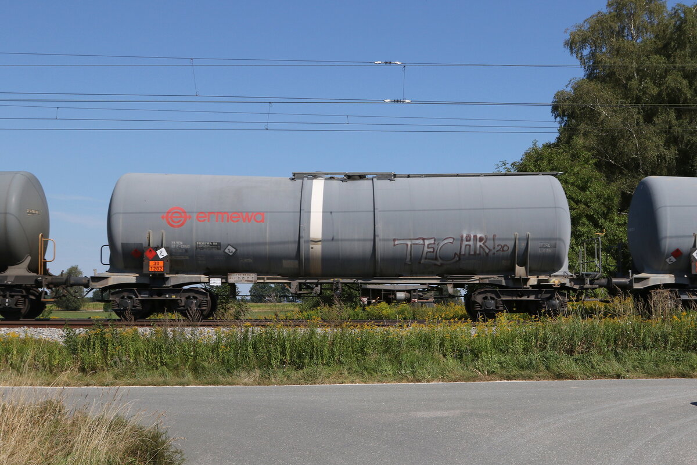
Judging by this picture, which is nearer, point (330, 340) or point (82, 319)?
point (330, 340)

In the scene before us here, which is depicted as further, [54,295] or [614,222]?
[614,222]

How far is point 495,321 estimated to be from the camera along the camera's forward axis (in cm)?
1352

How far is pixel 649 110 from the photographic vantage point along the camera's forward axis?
41219mm

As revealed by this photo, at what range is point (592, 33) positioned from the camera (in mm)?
43188

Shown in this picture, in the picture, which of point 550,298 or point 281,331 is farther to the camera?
point 550,298

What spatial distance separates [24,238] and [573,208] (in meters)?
23.8

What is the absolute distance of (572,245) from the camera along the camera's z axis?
29.1m

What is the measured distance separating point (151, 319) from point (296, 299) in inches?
155

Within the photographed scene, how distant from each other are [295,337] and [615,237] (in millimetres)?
23995

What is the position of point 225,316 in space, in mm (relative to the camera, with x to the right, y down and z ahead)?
(-3509, 2389, 17766)

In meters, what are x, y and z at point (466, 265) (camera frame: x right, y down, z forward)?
(3.18, 0.89, 16.73)

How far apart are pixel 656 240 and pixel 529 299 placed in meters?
3.95

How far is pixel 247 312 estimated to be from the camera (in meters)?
21.1

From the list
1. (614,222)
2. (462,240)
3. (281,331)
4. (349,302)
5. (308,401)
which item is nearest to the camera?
(308,401)

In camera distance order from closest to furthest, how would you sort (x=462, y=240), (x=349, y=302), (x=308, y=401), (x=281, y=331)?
1. (x=308, y=401)
2. (x=281, y=331)
3. (x=462, y=240)
4. (x=349, y=302)

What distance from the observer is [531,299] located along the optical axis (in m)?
17.1

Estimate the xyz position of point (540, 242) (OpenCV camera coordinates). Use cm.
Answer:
(515, 28, 1669)

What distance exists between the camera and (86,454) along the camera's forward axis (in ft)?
17.2

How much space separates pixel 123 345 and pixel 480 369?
6.22m

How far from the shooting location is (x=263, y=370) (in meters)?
10.5

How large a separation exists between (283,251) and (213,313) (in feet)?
9.06

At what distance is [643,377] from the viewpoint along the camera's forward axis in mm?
10219
